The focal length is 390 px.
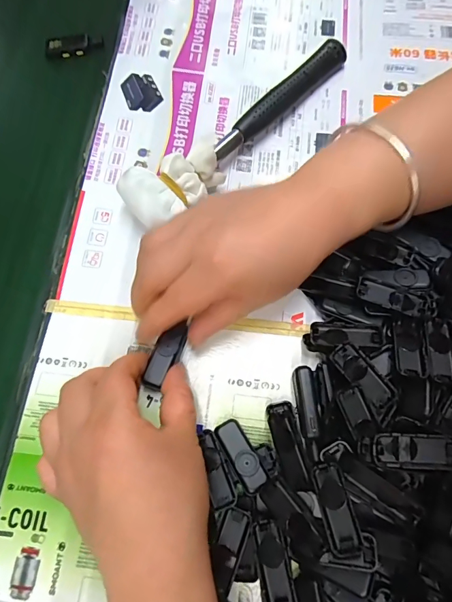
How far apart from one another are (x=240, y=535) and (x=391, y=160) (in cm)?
23.5

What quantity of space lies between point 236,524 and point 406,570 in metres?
0.095

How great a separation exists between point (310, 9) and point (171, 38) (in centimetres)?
13.9

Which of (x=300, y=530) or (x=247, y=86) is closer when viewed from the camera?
(x=300, y=530)

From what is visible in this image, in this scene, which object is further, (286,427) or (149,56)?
(149,56)

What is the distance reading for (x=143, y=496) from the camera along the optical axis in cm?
18.2

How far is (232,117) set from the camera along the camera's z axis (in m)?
0.338

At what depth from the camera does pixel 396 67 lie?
347 millimetres

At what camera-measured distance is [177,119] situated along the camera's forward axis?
337 millimetres

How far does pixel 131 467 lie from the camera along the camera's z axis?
0.186 metres

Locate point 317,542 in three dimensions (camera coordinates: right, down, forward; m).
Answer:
(0.052, 0.136, 0.218)

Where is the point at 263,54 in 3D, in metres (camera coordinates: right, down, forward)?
(0.034, -0.229, 0.358)

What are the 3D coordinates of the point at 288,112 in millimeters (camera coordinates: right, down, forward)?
(54, -163, 334)

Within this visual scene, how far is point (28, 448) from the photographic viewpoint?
0.254m

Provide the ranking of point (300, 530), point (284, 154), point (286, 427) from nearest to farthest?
point (300, 530) < point (286, 427) < point (284, 154)

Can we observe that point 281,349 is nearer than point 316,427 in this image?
No

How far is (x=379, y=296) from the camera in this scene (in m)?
0.263

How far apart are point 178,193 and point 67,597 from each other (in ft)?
0.880

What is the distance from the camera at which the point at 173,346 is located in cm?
26.2

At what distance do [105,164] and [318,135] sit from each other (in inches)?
7.17

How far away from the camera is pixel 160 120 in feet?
1.107

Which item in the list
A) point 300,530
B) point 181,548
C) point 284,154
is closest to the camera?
point 181,548

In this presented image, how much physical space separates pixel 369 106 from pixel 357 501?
31.3 centimetres
